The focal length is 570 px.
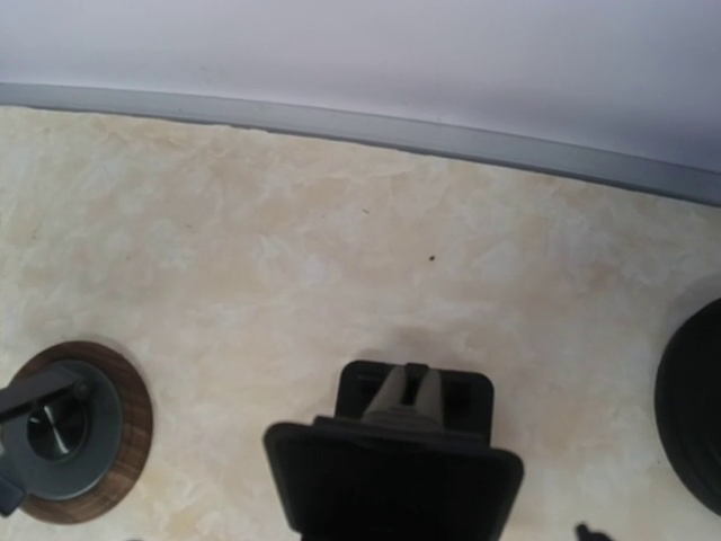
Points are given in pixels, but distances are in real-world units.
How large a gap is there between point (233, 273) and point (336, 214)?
6.2 centimetres

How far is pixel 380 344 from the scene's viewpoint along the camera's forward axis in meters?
0.274

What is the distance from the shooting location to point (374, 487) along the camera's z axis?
14.4 cm

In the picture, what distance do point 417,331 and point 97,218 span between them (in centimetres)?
19.9

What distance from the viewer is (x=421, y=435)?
0.481 feet

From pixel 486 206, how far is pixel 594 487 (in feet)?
0.488

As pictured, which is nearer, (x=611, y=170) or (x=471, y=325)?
(x=471, y=325)

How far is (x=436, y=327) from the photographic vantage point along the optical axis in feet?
0.899

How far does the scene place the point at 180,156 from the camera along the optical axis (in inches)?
13.16

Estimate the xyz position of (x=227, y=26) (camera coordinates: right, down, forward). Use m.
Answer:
(-0.071, -0.136, 0.302)

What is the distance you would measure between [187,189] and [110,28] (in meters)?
0.115

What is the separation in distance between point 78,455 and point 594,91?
0.316 m

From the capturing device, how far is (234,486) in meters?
0.253

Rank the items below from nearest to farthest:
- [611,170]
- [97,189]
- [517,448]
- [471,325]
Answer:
[517,448] → [471,325] → [611,170] → [97,189]

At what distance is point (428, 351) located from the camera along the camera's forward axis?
0.885 ft

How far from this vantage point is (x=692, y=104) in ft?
0.858

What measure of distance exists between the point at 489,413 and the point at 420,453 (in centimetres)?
11.7

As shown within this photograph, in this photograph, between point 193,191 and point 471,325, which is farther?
point 193,191

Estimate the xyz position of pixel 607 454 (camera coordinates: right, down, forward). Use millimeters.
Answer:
(114, 83, 240)

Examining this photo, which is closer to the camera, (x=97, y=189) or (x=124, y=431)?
(x=124, y=431)

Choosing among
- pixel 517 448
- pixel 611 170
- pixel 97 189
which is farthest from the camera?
pixel 97 189

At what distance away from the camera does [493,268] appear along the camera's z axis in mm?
283

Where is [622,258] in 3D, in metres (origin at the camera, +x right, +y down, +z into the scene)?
(0.137, -0.006, 0.277)
